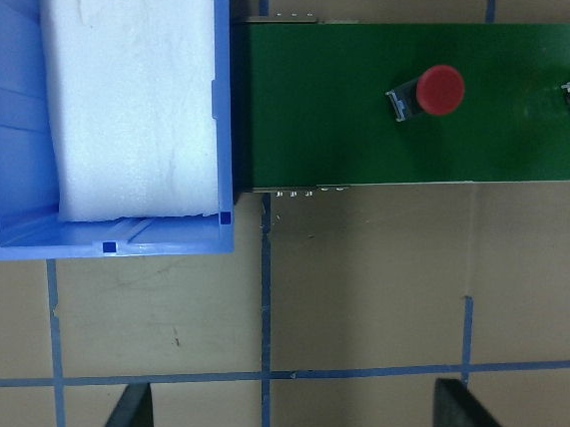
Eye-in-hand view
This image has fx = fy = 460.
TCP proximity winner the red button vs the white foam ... the red button
